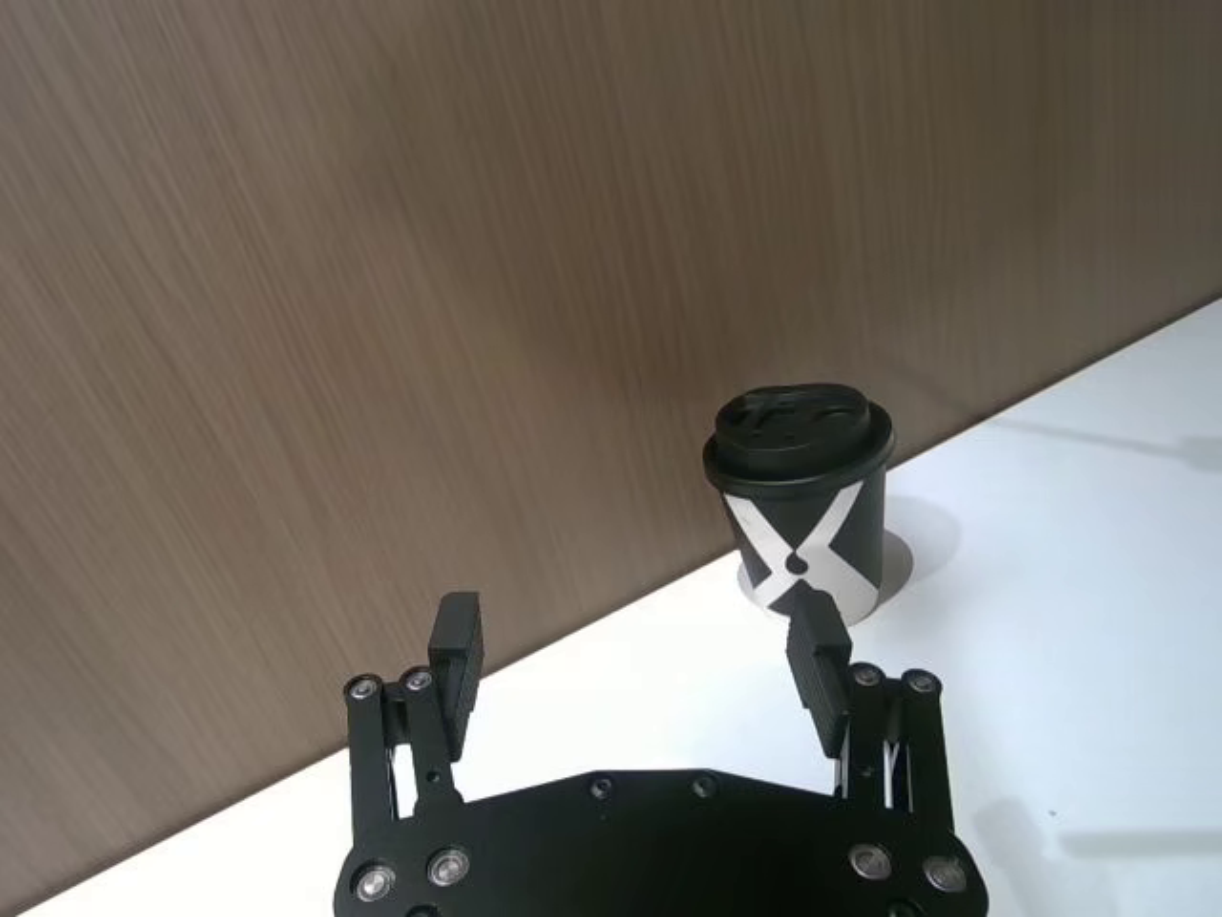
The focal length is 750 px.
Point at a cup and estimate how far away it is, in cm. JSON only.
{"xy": [795, 453], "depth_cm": 33.0}
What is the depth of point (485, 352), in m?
0.365
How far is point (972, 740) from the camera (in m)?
0.307
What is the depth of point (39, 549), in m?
0.307
